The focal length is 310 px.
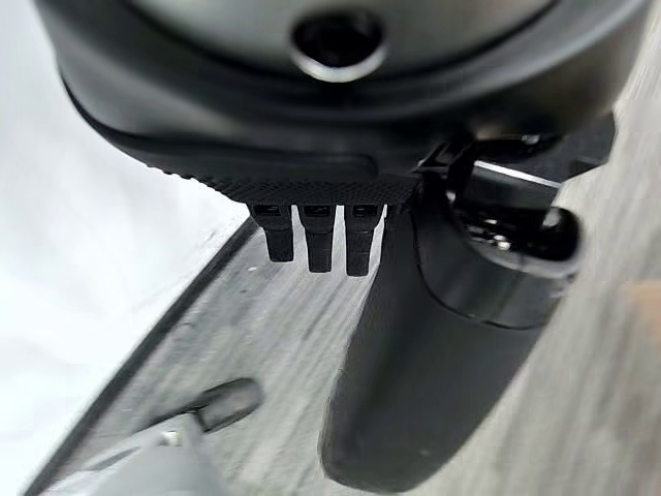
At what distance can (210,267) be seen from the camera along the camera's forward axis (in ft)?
1.908

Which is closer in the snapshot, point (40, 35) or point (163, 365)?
point (40, 35)

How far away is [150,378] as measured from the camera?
55.7 cm

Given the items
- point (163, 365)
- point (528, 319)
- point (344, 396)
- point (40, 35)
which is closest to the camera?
point (528, 319)

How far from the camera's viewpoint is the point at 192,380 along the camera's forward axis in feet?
1.882

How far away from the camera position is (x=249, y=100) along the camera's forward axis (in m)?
0.048

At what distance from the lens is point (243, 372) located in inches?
23.57

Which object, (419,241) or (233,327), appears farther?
(233,327)

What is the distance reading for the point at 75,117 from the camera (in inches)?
7.78

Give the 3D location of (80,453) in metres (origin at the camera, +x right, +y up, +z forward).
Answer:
(-0.409, -0.299, 0.483)

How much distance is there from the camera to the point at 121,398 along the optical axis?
53.6 cm

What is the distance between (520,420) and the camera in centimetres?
72.7

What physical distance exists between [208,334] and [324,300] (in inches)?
9.23

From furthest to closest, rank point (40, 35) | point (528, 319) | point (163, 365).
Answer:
1. point (163, 365)
2. point (40, 35)
3. point (528, 319)

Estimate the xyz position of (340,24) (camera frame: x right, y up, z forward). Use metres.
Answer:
(-0.001, 0.031, 0.041)

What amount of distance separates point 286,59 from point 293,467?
2.281 ft

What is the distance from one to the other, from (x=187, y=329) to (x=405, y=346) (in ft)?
2.007

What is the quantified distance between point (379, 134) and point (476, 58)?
0.017 meters

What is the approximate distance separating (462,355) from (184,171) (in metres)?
0.067

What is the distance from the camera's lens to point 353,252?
0.505 feet

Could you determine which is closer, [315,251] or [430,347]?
[430,347]

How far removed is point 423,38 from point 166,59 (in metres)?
0.035

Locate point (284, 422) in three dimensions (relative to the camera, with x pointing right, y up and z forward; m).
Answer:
(-0.115, -0.310, 0.603)
